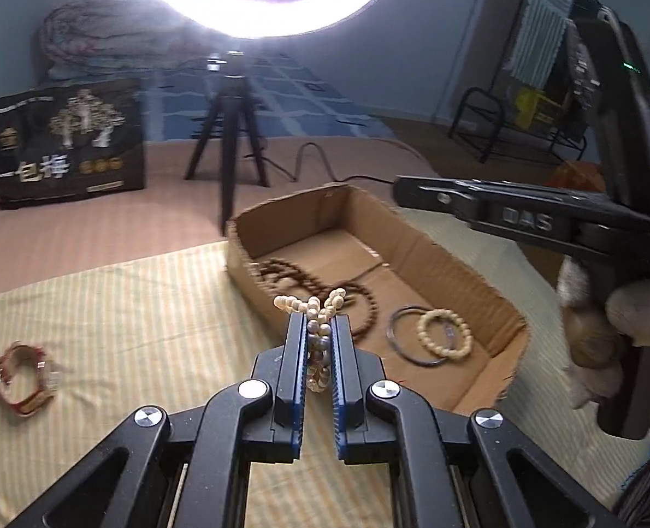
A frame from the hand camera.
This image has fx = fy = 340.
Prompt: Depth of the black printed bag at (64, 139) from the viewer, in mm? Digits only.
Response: 298

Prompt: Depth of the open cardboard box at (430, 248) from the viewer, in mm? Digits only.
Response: 342

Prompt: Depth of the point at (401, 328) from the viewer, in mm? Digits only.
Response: 320

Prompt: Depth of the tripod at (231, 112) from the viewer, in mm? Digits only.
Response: 327

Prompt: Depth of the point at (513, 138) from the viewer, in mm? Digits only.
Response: 2248

